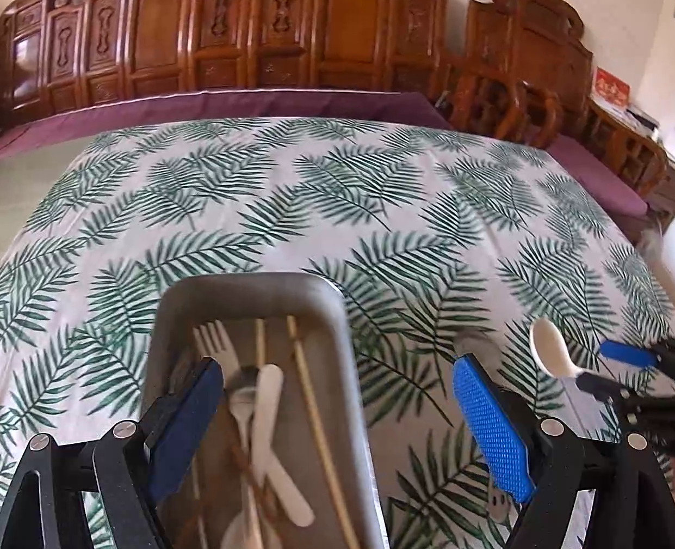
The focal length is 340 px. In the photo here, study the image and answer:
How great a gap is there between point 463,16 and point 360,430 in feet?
4.67

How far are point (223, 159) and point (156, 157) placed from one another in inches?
4.40

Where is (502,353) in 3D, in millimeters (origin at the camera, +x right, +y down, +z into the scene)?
(143, 68, 260)

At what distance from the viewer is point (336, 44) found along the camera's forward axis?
972 mm

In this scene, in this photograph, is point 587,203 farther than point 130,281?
Yes

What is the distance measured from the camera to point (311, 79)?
40.70 inches

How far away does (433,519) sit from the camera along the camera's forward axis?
6.53 inches

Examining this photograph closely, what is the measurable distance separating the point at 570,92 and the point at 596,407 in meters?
1.52

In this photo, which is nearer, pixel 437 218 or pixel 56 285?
pixel 56 285

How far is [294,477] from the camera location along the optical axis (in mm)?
180

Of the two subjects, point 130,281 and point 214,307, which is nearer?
point 214,307

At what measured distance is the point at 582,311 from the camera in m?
0.30

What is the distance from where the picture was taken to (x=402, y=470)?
0.623 ft

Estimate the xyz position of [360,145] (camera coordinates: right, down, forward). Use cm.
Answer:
(3.5, -20.0, 49.3)

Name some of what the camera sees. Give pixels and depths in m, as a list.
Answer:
- white plastic knife [266, 413]: 0.204 m
- shiny metal fork [217, 343]: 0.221 m

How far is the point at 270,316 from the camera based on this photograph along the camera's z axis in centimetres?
25.2

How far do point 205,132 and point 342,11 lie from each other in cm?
83.4

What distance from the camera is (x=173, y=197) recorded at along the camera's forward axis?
35.9 centimetres
